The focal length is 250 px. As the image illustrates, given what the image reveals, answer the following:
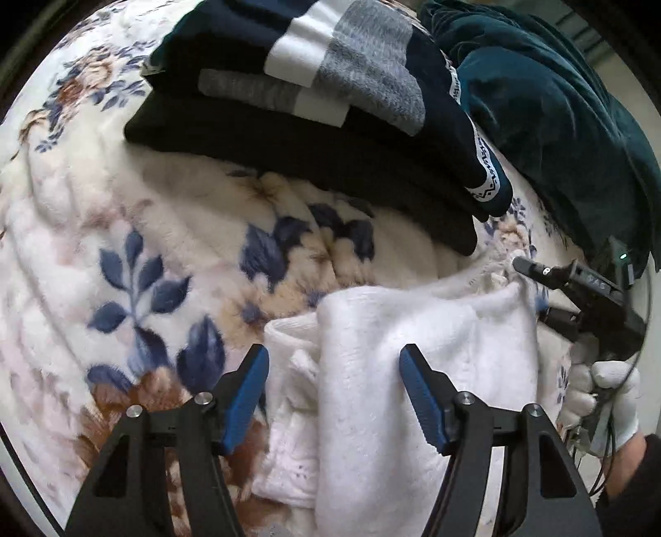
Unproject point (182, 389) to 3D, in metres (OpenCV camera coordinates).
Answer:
(-0.089, 0.067, 0.120)

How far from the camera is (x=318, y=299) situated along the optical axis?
0.164 m

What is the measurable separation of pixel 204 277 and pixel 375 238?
127 mm

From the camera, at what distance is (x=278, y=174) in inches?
6.85

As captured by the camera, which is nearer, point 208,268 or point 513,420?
point 513,420

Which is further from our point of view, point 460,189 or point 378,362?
point 460,189

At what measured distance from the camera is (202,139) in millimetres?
138

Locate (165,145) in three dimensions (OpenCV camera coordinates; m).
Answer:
(-0.126, -0.100, 0.140)

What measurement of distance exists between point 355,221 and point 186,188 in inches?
5.09

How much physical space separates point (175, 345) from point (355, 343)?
105 mm

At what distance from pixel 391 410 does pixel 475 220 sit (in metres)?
0.220

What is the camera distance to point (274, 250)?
16.2 cm

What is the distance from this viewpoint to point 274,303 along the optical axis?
6.05 inches

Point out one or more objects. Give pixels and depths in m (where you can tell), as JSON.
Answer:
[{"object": "white garment", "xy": [386, 324], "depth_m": 0.132}, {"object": "floral blanket", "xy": [143, 231], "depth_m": 0.134}, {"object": "teal garment", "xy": [557, 124]}]

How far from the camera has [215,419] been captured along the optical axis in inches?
2.65

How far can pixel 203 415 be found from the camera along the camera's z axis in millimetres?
66

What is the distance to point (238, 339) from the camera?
14.1 centimetres

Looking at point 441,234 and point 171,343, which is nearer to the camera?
point 171,343
